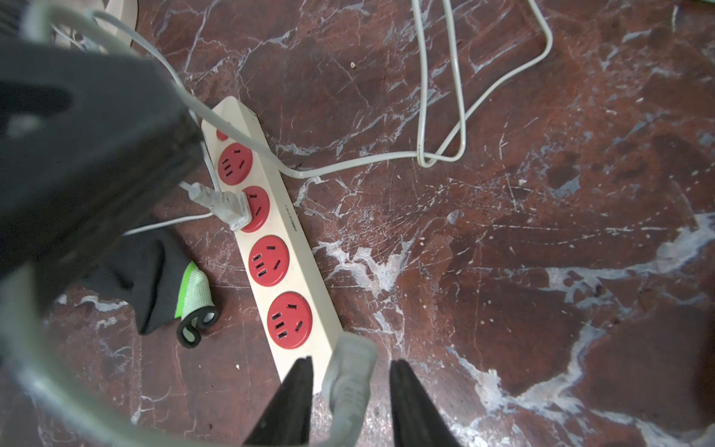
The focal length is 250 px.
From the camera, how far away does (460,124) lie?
177 mm

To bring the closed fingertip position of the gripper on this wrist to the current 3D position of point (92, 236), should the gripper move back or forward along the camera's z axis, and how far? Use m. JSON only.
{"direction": "back", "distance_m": 0.049}

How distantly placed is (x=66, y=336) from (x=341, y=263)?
0.37 m

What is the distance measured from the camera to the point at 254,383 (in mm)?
216

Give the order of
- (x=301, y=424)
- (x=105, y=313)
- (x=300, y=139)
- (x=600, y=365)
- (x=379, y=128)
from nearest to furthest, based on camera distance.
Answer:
(x=301, y=424) → (x=600, y=365) → (x=379, y=128) → (x=300, y=139) → (x=105, y=313)

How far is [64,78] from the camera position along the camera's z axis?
4.3 cm

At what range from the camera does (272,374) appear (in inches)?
8.33

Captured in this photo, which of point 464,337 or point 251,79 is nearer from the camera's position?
point 464,337

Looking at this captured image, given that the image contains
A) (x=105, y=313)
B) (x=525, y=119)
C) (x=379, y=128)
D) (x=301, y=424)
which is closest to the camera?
(x=301, y=424)

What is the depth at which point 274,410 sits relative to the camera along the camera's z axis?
68mm

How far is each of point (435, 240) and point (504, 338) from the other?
7.2 centimetres

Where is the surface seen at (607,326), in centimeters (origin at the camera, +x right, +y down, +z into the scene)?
(15.0, 5.5, 14.6)

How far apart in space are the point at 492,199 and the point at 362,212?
0.10 metres

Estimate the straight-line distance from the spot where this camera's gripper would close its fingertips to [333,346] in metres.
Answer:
0.08

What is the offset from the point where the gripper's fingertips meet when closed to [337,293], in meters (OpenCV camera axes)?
(-0.010, 0.001, 0.108)

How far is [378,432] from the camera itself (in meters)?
0.18

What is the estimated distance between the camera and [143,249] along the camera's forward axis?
0.27m

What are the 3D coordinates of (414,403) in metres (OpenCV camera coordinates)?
(0.018, 0.046, 0.069)

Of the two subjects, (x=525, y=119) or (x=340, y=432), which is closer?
(x=340, y=432)

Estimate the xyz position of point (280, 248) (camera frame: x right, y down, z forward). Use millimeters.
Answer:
(-52, 16, 192)

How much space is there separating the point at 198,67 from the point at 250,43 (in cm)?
7.8

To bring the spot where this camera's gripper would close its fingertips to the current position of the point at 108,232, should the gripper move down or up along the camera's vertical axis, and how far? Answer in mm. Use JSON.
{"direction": "up", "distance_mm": 49}

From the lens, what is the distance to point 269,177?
0.22 metres

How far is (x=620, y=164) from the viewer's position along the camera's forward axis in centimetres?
15.6

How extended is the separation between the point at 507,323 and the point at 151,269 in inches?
12.30

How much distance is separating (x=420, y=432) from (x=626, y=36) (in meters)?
0.25
